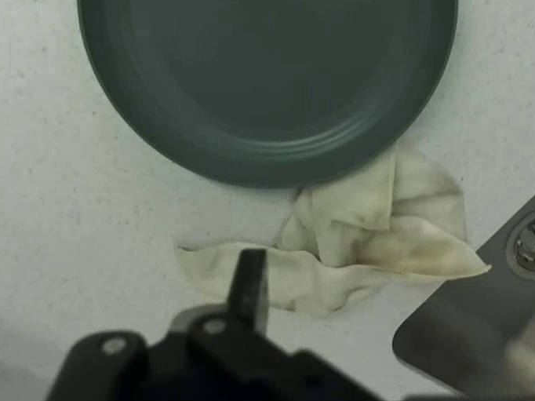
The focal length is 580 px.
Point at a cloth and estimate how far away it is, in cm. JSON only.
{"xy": [373, 231], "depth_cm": 48.4}
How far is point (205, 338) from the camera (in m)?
0.11
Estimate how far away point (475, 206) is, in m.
0.50
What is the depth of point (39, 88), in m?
0.43
